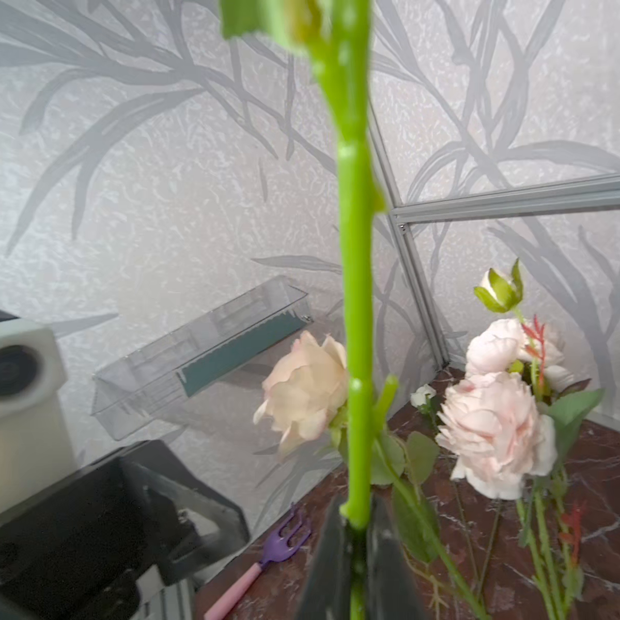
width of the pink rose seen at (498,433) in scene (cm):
5.7
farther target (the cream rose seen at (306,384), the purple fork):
purple fork
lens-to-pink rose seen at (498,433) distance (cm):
20.4
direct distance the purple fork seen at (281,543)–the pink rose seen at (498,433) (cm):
60.0
